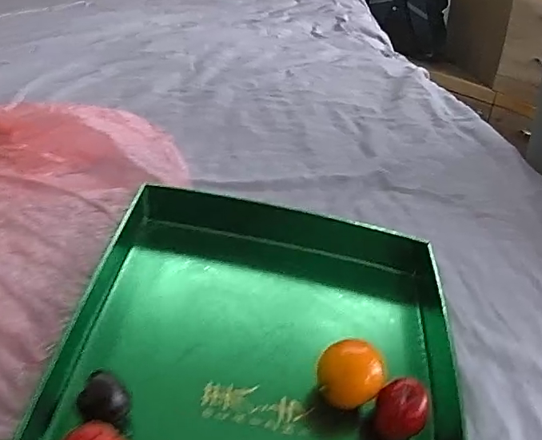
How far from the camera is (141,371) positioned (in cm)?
25.2

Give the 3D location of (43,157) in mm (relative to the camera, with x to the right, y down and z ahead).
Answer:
(-201, -65, 416)

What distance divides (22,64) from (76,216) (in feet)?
1.544

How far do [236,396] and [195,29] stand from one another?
2.674 feet

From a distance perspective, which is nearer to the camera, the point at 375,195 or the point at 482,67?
the point at 375,195

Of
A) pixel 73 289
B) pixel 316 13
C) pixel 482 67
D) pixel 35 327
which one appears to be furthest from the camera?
pixel 482 67

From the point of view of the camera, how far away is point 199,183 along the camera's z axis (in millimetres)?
423

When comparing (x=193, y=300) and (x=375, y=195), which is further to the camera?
(x=375, y=195)

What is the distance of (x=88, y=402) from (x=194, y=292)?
0.375 feet

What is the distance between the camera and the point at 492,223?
463mm

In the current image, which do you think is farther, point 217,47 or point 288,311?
point 217,47

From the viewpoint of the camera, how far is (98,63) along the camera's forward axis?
0.693 metres

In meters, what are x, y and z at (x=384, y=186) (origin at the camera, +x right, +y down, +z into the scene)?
(0.111, -0.036, 0.476)

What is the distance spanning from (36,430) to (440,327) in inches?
9.60

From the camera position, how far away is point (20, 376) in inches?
8.94

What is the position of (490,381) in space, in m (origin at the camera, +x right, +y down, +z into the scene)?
(0.149, 0.092, 0.290)

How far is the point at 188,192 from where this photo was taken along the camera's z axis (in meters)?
0.356

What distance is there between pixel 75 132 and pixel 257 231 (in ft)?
0.633

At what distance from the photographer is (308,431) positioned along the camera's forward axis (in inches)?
9.50

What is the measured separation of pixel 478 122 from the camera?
0.709 meters

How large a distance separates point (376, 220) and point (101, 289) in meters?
0.243

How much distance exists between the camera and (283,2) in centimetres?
116.7

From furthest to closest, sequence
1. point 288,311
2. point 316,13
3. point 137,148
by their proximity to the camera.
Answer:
point 316,13 > point 137,148 > point 288,311
